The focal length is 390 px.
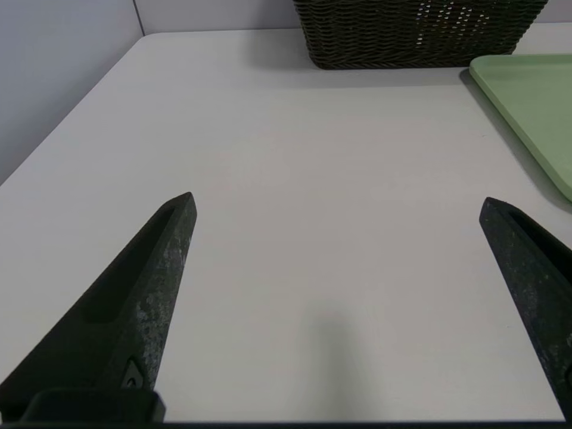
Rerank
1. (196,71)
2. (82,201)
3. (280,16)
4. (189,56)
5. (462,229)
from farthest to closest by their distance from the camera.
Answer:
(280,16)
(189,56)
(196,71)
(82,201)
(462,229)

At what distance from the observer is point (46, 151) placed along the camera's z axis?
351 mm

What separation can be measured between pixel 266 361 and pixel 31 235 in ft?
0.625

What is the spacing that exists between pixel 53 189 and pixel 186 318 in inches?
6.99

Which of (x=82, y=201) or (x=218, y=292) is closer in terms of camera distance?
(x=218, y=292)

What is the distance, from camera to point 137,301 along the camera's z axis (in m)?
0.081

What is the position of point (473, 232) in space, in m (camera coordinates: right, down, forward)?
(0.120, 0.012, 0.239)

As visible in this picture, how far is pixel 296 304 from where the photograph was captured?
8.26 inches

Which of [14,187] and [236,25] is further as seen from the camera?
[236,25]

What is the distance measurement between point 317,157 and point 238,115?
0.108 meters

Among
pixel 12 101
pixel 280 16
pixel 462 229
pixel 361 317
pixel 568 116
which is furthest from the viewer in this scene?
pixel 280 16

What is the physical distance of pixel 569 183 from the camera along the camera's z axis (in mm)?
263

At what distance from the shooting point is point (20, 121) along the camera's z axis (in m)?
0.373

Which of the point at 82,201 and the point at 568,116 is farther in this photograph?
the point at 568,116

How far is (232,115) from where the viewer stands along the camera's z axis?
37.7 centimetres

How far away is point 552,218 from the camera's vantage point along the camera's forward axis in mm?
243

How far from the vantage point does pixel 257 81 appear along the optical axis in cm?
43.5

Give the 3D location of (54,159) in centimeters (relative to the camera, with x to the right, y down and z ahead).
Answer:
(-19.9, -4.7, 34.0)

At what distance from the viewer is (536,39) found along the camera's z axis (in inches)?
19.50

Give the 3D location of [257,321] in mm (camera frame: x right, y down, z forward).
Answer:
(-15, 57, 204)

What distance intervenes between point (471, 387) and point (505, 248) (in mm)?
97

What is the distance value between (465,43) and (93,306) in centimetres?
45.6

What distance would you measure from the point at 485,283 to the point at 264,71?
34.8 centimetres
